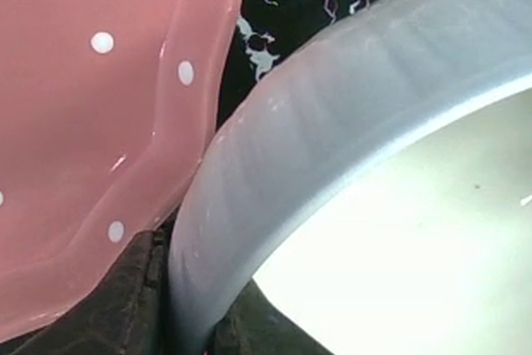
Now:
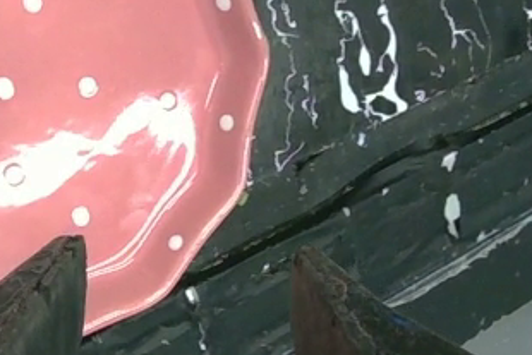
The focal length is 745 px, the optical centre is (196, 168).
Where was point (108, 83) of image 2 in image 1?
[9, 24]
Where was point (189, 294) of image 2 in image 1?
hidden
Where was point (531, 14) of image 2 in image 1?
out of view
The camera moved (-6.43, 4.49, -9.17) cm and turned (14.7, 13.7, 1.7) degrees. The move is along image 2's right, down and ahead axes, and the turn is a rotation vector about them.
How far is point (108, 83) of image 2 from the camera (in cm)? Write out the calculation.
In image 1: (9, 24)
Lens distortion: small
With the camera's turn undone = (9, 24) rotated by (-14.7, -13.7, -1.7) degrees = (-194, 222)
Parallax in x = -194 - 108 = -302 px
Pixels from centre = -194 - 196 = -390 px
Depth = (focal length * move right - pixels from centre * move ahead) / parallax = (745 * (-6.43) - (-390) * (-9.17)) / (-302) = (-4790.35 - 3576.3) / (-302) = -8366.65 / (-302) = 27.7 cm
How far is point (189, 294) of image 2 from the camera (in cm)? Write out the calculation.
In image 1: hidden, so can't triangulate
Depth by eye ~ 36.7 cm
